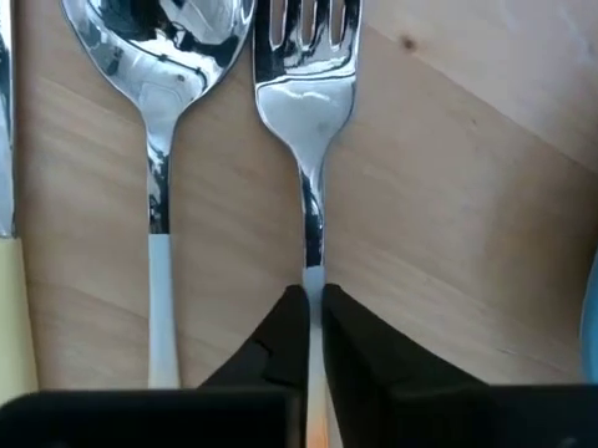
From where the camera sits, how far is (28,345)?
100 millimetres

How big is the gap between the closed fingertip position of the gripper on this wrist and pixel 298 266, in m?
0.009

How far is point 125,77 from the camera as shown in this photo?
8.8cm

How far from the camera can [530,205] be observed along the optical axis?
0.121 m

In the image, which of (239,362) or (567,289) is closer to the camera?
(239,362)

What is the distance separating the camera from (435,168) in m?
0.114

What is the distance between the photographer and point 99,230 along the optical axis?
0.335 ft

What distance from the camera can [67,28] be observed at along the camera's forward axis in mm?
90

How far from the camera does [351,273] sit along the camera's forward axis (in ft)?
0.382

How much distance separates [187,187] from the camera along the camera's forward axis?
0.103m

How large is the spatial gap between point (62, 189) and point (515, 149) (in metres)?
0.122

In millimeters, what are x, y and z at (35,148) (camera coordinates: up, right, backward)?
(19, -65, -95)

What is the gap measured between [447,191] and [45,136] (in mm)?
107

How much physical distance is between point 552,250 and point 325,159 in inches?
2.97

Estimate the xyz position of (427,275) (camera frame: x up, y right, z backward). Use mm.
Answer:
(-15, 38, -121)

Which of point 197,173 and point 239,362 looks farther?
point 197,173

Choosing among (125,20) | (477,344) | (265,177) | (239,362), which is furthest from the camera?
(477,344)

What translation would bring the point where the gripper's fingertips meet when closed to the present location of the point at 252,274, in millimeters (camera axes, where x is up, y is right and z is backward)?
(6, -15, -2)

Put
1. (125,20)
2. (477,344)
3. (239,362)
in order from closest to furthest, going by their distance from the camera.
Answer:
(239,362), (125,20), (477,344)

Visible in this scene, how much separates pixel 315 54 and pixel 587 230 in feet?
0.318

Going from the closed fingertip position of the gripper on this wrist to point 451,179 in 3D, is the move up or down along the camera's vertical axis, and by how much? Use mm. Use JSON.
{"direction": "up", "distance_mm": 33}

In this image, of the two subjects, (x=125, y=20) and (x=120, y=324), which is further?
(x=120, y=324)

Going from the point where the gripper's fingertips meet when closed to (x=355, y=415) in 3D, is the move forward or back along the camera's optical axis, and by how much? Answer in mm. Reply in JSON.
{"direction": "back", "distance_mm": 36}

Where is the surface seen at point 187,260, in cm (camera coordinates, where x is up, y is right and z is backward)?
(-1.0, -3.0, -10.8)

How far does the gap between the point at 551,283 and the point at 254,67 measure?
0.356ft

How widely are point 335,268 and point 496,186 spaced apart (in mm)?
51

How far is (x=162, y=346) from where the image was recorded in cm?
10.7
